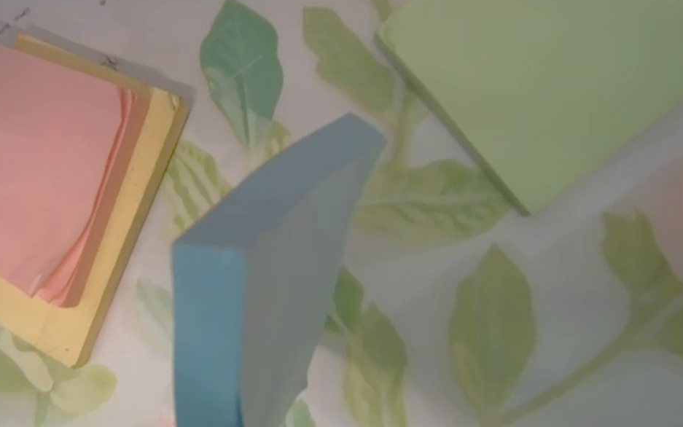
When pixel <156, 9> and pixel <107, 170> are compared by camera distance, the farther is pixel <156, 9>.
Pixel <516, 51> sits 7 inches from the camera.
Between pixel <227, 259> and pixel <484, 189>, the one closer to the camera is pixel <227, 259>.
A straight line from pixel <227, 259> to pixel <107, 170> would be 5 inches long.
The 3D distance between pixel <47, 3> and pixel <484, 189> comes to 7 inches.
